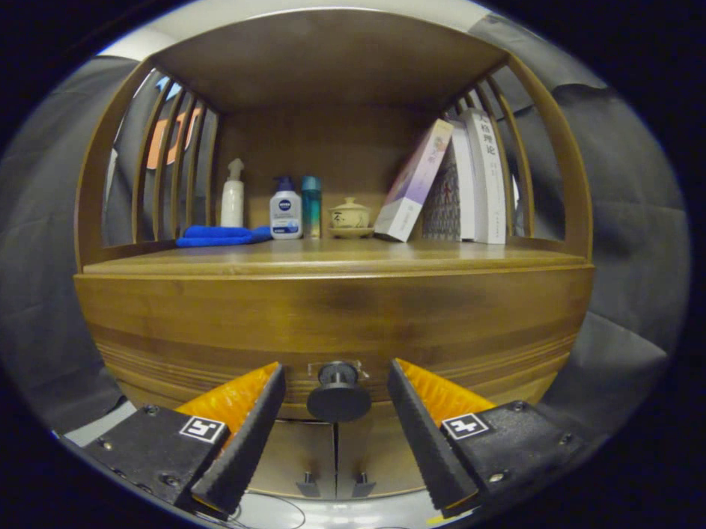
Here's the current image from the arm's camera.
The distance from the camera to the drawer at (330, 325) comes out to 14 centimetres.
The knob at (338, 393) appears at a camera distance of 10 centimetres.
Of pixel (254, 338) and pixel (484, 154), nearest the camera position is pixel (254, 338).
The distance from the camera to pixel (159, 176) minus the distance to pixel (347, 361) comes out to 10 centimetres.
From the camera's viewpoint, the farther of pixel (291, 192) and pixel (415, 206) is pixel (291, 192).
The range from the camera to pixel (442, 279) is 14 centimetres.
